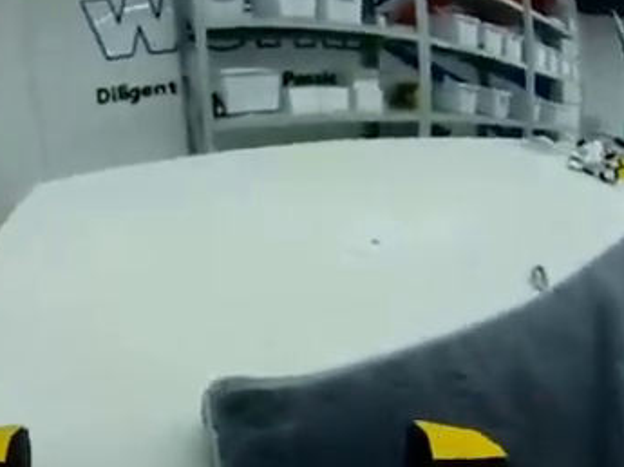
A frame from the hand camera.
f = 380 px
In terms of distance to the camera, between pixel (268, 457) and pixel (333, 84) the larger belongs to pixel (333, 84).
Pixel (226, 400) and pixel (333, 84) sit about 2.900 m from each other.
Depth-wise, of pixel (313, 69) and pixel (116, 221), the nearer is pixel (116, 221).
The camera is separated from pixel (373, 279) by 0.348 m.
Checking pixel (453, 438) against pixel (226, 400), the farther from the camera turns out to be pixel (226, 400).
